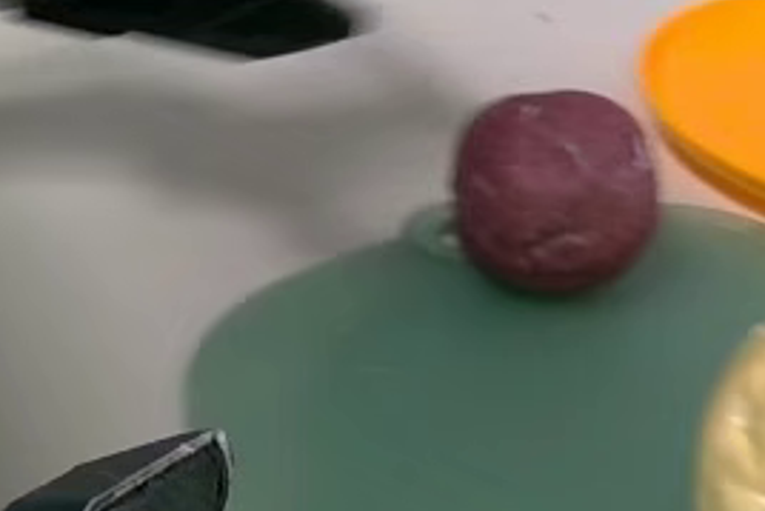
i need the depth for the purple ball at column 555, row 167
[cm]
29.9 centimetres

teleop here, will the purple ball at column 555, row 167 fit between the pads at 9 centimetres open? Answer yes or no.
Yes

